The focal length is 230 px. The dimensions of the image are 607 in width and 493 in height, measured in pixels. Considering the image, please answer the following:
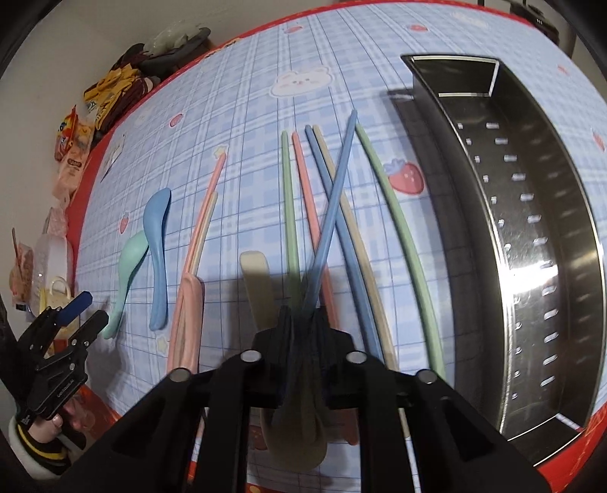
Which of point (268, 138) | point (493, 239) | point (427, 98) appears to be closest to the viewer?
point (493, 239)

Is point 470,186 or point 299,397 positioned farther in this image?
point 299,397

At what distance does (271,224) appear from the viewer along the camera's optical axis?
0.160m

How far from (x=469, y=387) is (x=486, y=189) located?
0.110m

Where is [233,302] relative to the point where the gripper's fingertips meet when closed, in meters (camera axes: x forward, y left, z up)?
(0.028, 0.049, 0.001)

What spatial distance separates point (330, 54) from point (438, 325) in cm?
27.6

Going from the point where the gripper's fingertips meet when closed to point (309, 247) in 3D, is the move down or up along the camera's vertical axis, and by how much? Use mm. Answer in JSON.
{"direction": "up", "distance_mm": 39}

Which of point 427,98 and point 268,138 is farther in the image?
point 268,138

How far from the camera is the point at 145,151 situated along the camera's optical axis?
268mm

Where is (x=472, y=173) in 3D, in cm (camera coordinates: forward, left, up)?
(8.4, -8.1, 3.7)

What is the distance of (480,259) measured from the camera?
0.336 feet

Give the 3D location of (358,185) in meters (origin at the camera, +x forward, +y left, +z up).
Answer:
(0.145, -0.037, 0.044)

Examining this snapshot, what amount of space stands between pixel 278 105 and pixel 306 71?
2.32 inches

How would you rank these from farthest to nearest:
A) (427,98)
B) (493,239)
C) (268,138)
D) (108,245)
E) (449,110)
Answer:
(108,245)
(268,138)
(449,110)
(427,98)
(493,239)

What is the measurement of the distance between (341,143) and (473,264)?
12.1cm

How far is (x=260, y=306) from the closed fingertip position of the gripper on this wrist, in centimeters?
3.0

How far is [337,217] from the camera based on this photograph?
0.143 meters

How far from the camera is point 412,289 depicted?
0.120 m

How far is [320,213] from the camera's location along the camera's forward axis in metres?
0.150

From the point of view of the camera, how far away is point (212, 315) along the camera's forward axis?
0.162 meters

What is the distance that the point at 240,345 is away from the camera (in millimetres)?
149

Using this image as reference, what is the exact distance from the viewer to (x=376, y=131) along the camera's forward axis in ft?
0.489

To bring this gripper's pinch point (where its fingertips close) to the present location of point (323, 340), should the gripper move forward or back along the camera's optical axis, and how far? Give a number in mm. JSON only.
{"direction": "back", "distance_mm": 43}

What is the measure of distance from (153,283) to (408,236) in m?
0.221

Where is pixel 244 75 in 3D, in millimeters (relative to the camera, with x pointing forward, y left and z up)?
(227, 73, 224)

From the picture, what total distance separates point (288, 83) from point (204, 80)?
0.179 m

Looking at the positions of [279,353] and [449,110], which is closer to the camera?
[279,353]
